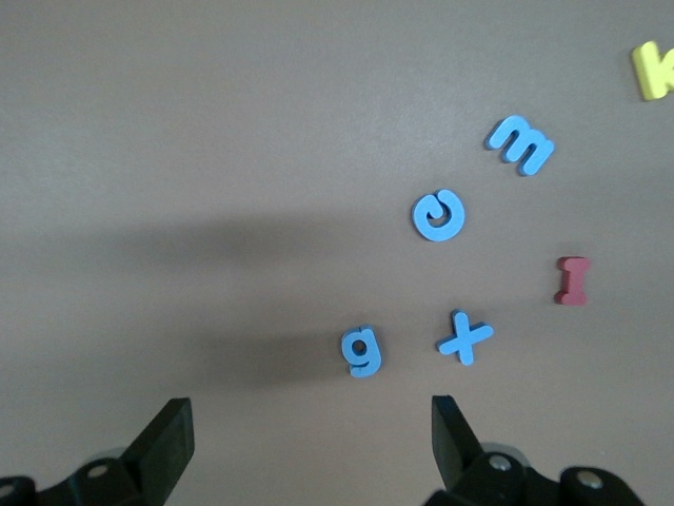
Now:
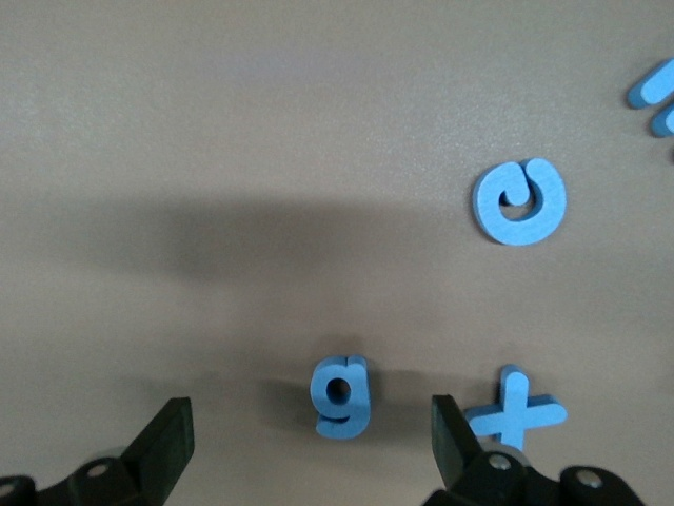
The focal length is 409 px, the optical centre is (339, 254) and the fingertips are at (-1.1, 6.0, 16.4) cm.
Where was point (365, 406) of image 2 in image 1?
[377, 353]
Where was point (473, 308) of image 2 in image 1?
[427, 281]
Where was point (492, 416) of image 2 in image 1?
[451, 341]
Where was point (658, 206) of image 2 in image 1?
[516, 200]
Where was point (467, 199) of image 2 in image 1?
[409, 219]
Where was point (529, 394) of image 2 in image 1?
[469, 324]
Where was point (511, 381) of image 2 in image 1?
[457, 318]
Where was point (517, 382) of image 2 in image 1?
[461, 318]
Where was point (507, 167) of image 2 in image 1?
[427, 198]
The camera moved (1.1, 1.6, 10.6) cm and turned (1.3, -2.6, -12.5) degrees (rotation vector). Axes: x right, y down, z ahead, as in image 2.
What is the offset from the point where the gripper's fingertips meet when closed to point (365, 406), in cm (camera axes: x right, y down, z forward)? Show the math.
In image 1: (377, 353)
Lens distortion: small
With the camera's turn undone = (377, 353) rotated by (-1.3, 2.6, 12.5) degrees = (372, 371)
Parallax in y = 371 - 406 = -35 px
Pixels from centre = 371 - 254 = 117 px
Depth = (focal length * move down - pixels from centre * move ahead) / parallax = (409 * 1.6 - 117 * 10.6) / (-35) = (654.4 - 1240.2) / (-35) = -585.8 / (-35) = 16.7 cm
Right of the camera = (x - centre x) * depth / focal length = (365 - 339) * 16.7 / 409 = 1.1 cm
Down from the camera = (y - centre y) * depth / focal length = (406 - 254) * 16.7 / 409 = 6.2 cm
From the fingertips = (right, down, depth) - fingertips = (1.1, 6.2, 16.7) - (-1.1, 6.0, 16.4) = (2.2, 0.2, 0.3) cm
Would the fingertips close on that exact spot? maybe
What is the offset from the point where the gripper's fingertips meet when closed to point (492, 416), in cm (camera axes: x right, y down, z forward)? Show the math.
In image 1: (451, 341)
Lens distortion: small
With the camera's turn undone = (451, 341) rotated by (-1.3, 2.6, 12.5) degrees = (449, 377)
Parallax in x = 449 - 492 = -43 px
Pixels from centre = 449 - 339 = 110 px
Depth = (focal length * move right - pixels from centre * move ahead) / parallax = (409 * 1.1 - 110 * 10.6) / (-43) = (449.9 - 1166) / (-43) = -716.1 / (-43) = 16.7 cm
Right of the camera = (x - centre x) * depth / focal length = (492 - 339) * 16.7 / 409 = 6.2 cm
Down from the camera = (y - centre y) * depth / focal length = (416 - 254) * 16.7 / 409 = 6.6 cm
From the fingertips = (right, down, depth) - fingertips = (6.2, 6.6, 16.7) - (-1.1, 6.0, 16.4) = (7.3, 0.6, 0.3) cm
Would the fingertips close on that exact spot? no
